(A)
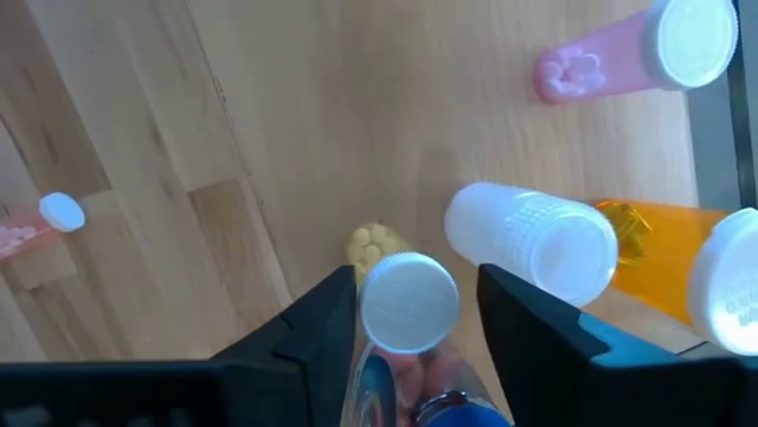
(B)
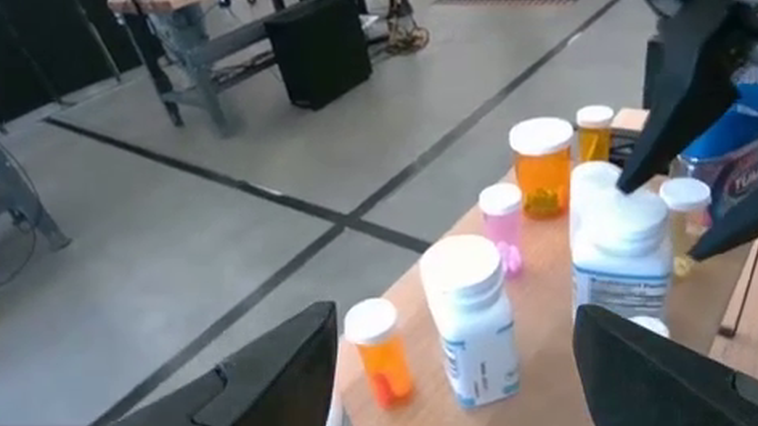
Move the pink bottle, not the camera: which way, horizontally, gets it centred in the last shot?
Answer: left
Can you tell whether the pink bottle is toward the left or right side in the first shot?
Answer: left
